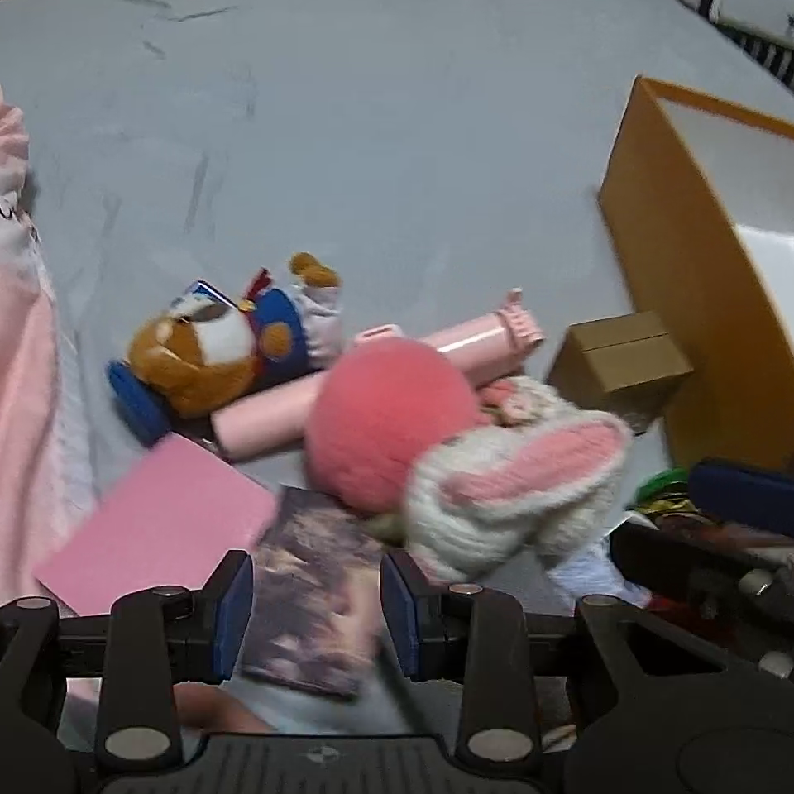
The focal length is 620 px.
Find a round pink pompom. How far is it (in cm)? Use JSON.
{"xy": [389, 414], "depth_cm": 24.8}
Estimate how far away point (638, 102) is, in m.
0.337
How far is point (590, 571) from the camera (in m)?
0.260
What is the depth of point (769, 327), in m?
0.220
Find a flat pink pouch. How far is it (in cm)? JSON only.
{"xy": [160, 522], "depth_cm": 27.4}
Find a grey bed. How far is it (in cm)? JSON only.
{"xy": [360, 139], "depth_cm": 48.4}
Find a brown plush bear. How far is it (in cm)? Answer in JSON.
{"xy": [205, 356], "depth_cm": 28.5}
